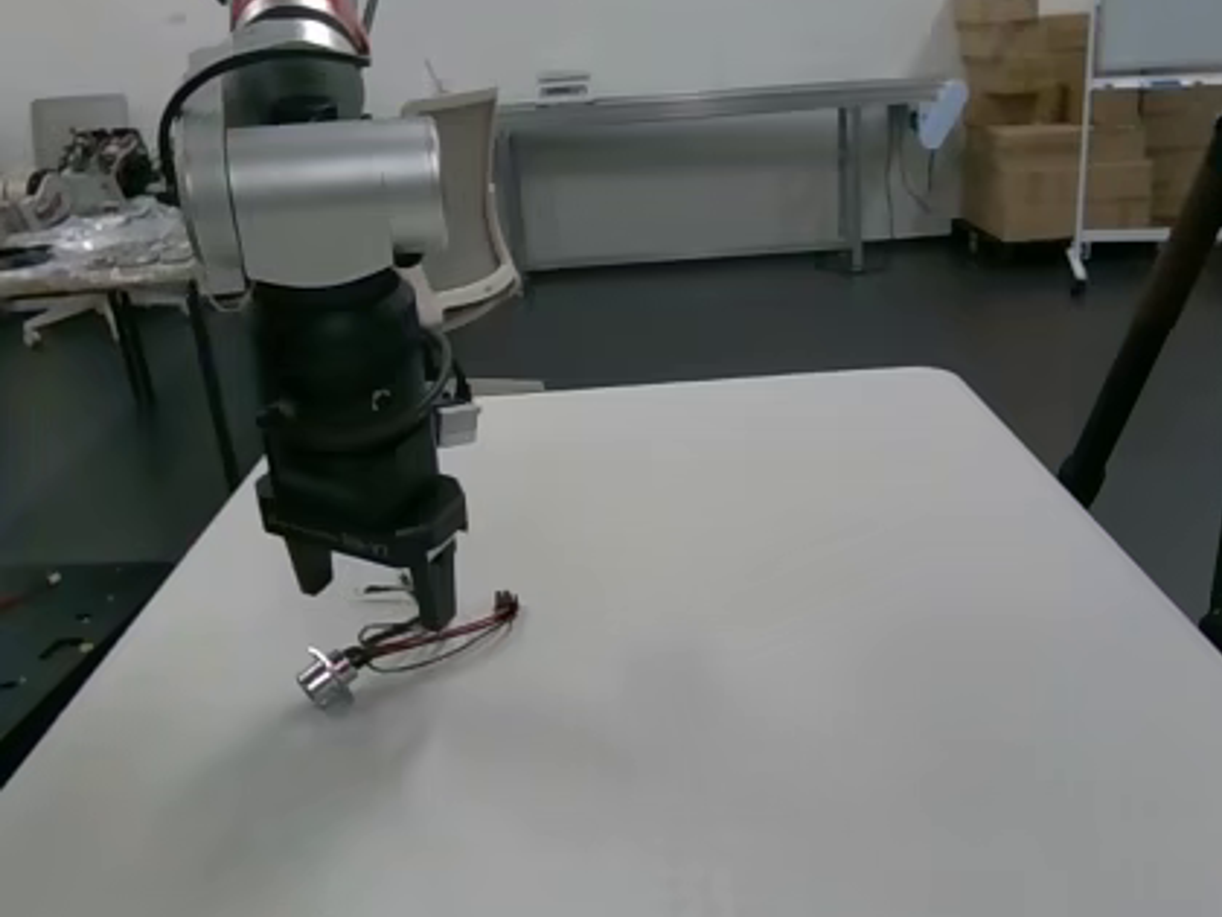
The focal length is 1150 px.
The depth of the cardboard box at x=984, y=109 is 472.9 cm.
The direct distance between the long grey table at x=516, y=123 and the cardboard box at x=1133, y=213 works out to 252.9 cm.
